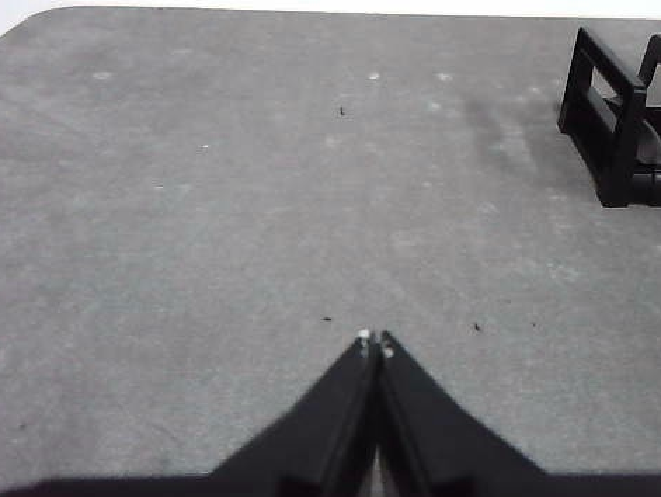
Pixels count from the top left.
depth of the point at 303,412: 3.8 inches
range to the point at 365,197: 15.9 inches
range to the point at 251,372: 11.3 inches
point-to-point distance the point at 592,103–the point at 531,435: 10.6 inches
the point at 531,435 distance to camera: 10.1 inches
